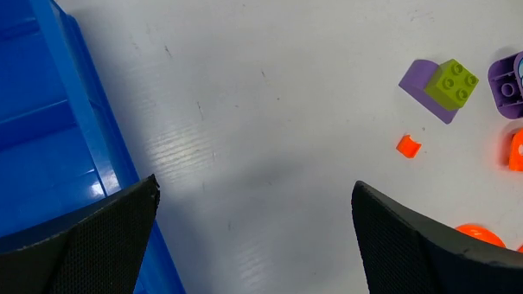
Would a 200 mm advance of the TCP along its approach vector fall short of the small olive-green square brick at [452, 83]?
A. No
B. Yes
A. No
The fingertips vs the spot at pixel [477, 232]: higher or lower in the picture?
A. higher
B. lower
A. higher
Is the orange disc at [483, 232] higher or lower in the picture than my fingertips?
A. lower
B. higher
A. lower
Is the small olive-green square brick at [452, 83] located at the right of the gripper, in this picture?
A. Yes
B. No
A. Yes
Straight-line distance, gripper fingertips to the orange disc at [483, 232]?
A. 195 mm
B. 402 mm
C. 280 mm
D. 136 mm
C. 280 mm
